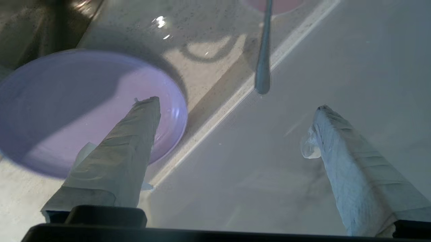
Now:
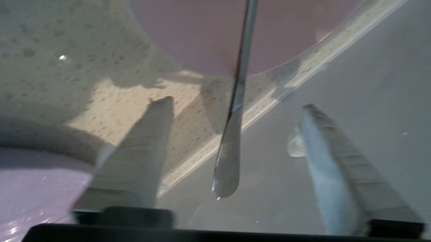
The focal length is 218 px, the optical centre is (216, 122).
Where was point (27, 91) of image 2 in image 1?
[159, 33]
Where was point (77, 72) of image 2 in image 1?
[183, 24]
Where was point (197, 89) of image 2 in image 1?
[241, 49]
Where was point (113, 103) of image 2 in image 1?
[195, 49]
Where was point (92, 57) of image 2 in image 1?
[191, 16]
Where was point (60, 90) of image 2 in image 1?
[173, 34]
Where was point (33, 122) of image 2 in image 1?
[155, 55]
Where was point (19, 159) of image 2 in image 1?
[152, 67]
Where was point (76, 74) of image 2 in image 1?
[182, 25]
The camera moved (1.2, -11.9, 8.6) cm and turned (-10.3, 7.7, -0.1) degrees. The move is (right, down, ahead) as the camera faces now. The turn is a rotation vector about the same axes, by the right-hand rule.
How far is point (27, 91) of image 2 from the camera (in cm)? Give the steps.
In image 1: (159, 33)
Lens distortion: small
Corrected for the turn = (159, 33) rotated by (10.3, -7.7, 0.1) degrees = (119, -23)
Disparity in y = -23 - 91 = -114 px
Pixels from centre = -23 - 122 = -145 px
Depth = (focal length × move down - pixels from centre × move ahead) / disparity = (218 × (-11.9) - (-145) × 8.6) / (-114) = (-2594.2 - (-1247)) / (-114) = -1347.2 / (-114) = 11.8 cm
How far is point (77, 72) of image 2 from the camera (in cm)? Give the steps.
In image 1: (183, 24)
Lens distortion: small
Corrected for the turn = (183, 24) rotated by (10.3, -7.7, 0.1) degrees = (147, -32)
Disparity in y = -32 - 72 = -104 px
Pixels from centre = -32 - 122 = -154 px
Depth = (focal length × move down - pixels from centre × move ahead) / disparity = (218 × (-11.9) - (-154) × 8.6) / (-104) = (-2594.2 - (-1324.4)) / (-104) = -1269.8 / (-104) = 12.2 cm
